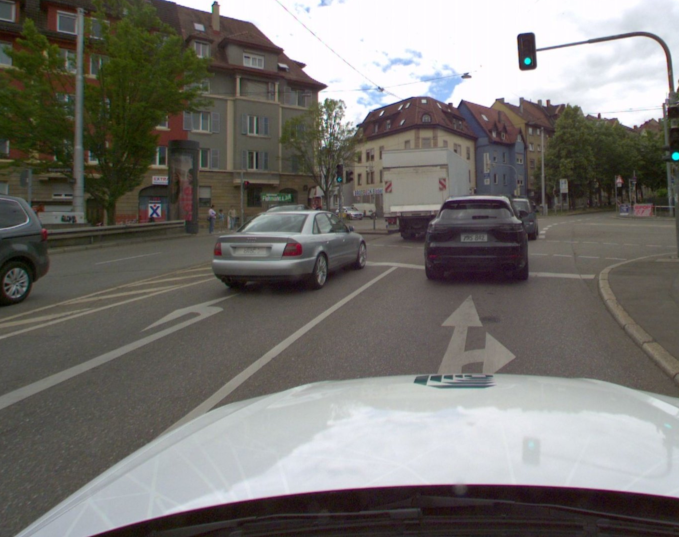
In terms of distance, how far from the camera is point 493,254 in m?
8.08

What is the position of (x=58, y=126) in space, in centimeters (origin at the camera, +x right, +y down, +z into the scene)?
(-1124, -596, 2242)

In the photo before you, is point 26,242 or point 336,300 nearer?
point 336,300

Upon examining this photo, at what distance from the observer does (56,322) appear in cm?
698

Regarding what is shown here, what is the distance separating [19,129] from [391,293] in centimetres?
1870

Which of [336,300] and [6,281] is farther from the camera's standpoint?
[6,281]

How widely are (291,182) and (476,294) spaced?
4246 centimetres

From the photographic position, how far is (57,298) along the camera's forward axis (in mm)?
8866

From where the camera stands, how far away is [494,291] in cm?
770

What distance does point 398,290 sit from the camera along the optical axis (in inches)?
324

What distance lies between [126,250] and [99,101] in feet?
31.3

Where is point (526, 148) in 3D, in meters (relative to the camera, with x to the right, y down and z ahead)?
(29.41, -18.29, 70.72)

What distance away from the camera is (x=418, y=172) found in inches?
684

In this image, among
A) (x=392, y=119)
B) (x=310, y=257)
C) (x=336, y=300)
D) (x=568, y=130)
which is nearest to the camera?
(x=336, y=300)

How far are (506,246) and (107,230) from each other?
17.2 metres

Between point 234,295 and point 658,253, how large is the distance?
33.5 ft

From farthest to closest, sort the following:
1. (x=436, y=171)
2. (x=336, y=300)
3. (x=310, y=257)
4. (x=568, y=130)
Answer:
1. (x=568, y=130)
2. (x=436, y=171)
3. (x=310, y=257)
4. (x=336, y=300)

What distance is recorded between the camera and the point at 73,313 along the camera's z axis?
7.48 metres

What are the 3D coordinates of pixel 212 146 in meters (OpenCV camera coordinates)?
(-10.74, -10.79, 45.16)

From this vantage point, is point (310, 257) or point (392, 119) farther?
point (392, 119)

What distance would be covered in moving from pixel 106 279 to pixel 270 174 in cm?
3698

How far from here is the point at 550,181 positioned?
51.7 meters

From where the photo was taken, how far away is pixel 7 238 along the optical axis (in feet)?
27.9
